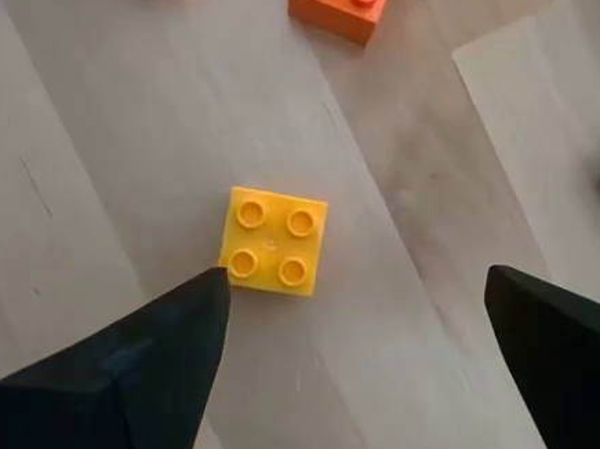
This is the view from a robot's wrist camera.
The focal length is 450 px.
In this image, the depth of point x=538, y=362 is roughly 8.7 cm.
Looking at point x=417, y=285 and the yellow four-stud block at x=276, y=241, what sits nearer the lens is the yellow four-stud block at x=276, y=241.
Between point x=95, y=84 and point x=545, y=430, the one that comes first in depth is point x=545, y=430.
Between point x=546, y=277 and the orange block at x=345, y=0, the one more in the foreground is the orange block at x=345, y=0.
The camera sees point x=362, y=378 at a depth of 16.8 cm.
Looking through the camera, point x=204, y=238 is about 16.4 cm away.
